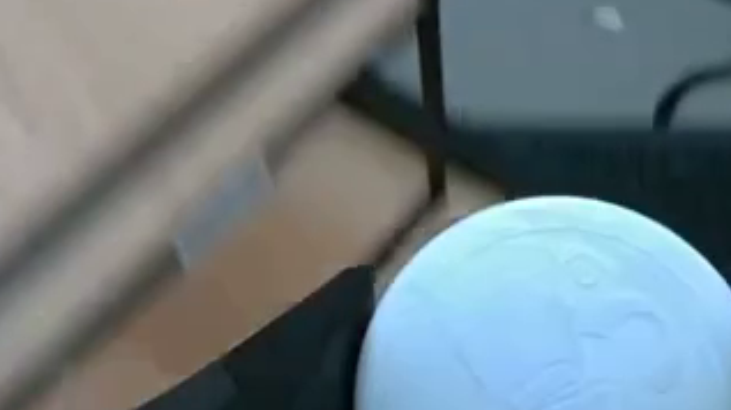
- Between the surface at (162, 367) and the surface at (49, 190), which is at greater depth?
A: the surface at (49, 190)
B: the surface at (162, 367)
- B
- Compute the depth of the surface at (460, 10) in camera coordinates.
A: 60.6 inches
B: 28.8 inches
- A
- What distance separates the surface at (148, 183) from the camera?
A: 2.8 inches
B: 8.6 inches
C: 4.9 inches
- B
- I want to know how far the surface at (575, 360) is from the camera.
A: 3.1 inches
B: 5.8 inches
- A
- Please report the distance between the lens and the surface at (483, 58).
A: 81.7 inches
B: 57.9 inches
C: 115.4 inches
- B
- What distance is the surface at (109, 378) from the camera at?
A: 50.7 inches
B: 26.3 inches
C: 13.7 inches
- C
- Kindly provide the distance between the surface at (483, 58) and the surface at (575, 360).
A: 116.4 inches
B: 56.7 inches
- B
